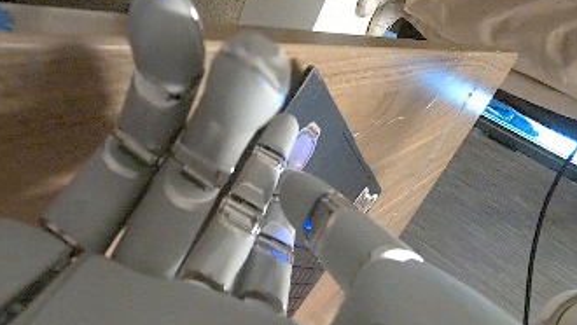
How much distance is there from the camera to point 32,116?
0.335ft

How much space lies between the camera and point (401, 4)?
130.2cm

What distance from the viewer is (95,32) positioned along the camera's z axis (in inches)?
4.35

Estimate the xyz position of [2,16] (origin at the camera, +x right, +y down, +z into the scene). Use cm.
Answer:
(-7.4, -3.5, 9.2)

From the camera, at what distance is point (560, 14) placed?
1.04 metres

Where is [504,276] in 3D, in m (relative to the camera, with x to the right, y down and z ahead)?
(0.825, 0.424, 1.667)

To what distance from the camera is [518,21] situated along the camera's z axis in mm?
1081

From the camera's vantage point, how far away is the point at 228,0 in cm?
114.7

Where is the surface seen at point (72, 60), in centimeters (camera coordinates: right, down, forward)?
(-6.2, -2.7, 10.5)

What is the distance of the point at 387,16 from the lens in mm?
1321

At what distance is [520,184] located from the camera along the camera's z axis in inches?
64.25

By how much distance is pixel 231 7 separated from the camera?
1167mm
